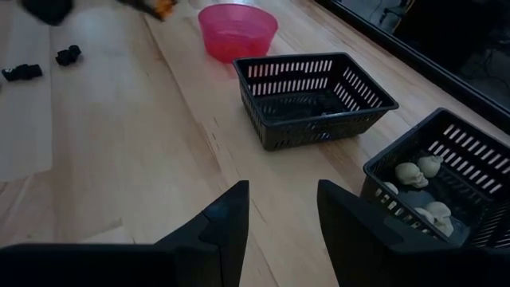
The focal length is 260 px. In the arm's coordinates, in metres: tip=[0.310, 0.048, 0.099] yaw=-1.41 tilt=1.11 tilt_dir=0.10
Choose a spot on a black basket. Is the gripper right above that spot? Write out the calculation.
Black basket: at (314, 100)
Where the gripper would land: (253, 273)
Gap right in the image ≈ 0.077 m
Gap up in the image ≈ 0.214 m
Image right, in the arm's axes = (cos(yaw), sin(yaw)) = (cos(-1.41), sin(-1.41)) = (0.160, -0.987)
Image up, in the arm's axes = (-sin(yaw), cos(yaw)) = (0.987, 0.160)
Move = gap right × image right + gap up × image up = 0.077 × (0.160, -0.987) + 0.214 × (0.987, 0.160) = (0.224, -0.042) m
New position = tip + move = (0.310, 0.048) + (0.224, -0.042) = (0.534, 0.006) m
Length of the move = √(0.224² + (-0.042)²) = 0.228 m
Lined up (within 0.02 m)? 0.228 ≥ 0.02, so no
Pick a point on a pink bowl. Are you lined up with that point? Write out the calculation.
Pink bowl: at (237, 26)
Where the gripper would land: (253, 273)
Gap right in the image ≈ -0.034 m
Gap up in the image ≈ 0.374 m
Image right, in the arm's axes = (cos(yaw), sin(yaw)) = (cos(-1.41), sin(-1.41)) = (0.160, -0.987)
Image up, in the arm's axes = (-sin(yaw), cos(yaw)) = (0.987, 0.160)
Move = gap right × image right + gap up × image up = -0.034 × (0.160, -0.987) + 0.374 × (0.987, 0.160) = (0.364, 0.093) m
New position = tip + move = (0.310, 0.048) + (0.364, 0.093) = (0.674, 0.141) m
Length of the move = √(0.364² + 0.093²) = 0.376 m
Lined up (within 0.02 m)? 0.376 ≥ 0.02, so no
